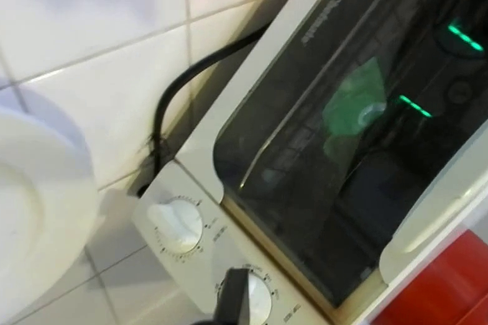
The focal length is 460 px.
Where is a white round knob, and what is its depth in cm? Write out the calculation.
Position in the image: (174, 216)
Edge pixels: (167, 203), (192, 248)
Apparent size = sqrt((192 - 167)^2 + (248 - 203)^2) = 51 px
Real size: about 3.8 cm
Distance from the camera = focal length * real size / apparent size = 460 * 3.8 / 51 = 34.3 cm
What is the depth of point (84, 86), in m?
0.271
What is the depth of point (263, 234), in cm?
32.0
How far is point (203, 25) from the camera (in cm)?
30.1
